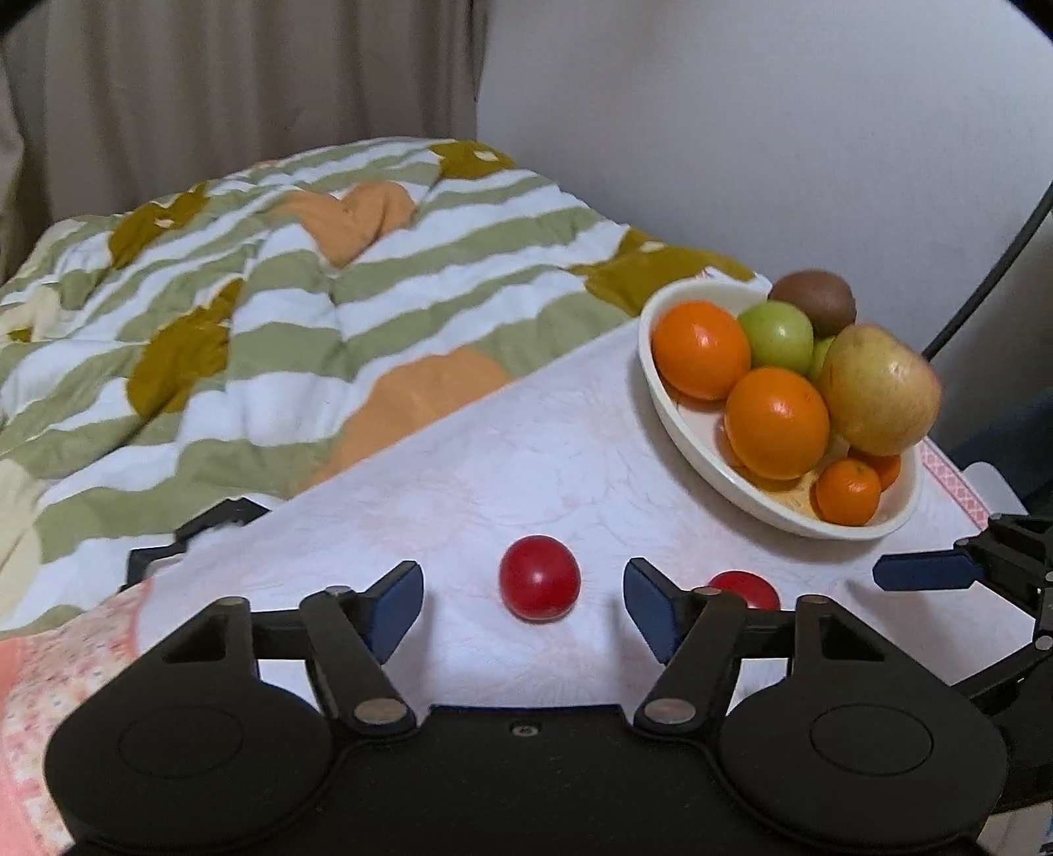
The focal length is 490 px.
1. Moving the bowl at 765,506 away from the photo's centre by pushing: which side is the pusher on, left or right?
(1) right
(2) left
(2) left
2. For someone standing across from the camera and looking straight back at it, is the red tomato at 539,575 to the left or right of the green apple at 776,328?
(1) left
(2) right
(2) right
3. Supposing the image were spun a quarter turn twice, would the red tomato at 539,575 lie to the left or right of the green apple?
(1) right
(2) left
(1) right
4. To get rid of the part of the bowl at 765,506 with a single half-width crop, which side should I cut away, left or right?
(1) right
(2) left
(1) right
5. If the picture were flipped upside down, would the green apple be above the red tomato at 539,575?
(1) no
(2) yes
(1) no
